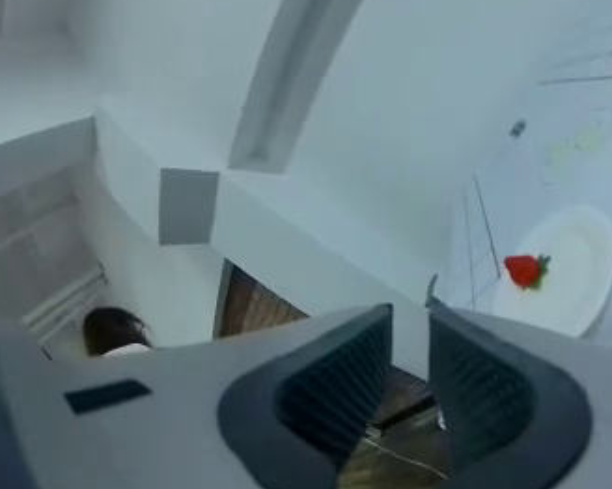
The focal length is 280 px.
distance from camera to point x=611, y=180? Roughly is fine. 15 cm.
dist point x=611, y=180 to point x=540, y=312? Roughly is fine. 14 cm.
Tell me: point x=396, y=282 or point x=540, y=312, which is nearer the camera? Point x=540, y=312.
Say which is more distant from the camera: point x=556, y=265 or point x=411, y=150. Point x=411, y=150.
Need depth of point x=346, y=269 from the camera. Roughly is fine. 95 cm.
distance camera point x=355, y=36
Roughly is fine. 67 cm.
